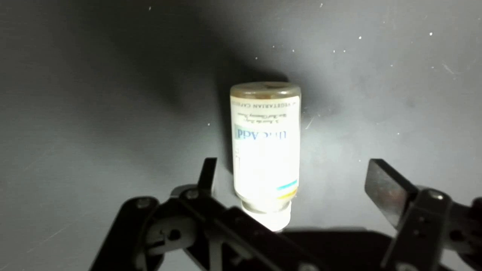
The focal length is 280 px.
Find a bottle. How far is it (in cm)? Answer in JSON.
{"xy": [266, 146], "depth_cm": 18.3}
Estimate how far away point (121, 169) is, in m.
0.234
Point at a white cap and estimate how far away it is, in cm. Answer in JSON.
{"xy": [277, 218], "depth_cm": 20.8}
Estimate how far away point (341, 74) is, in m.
0.224
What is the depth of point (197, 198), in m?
0.111
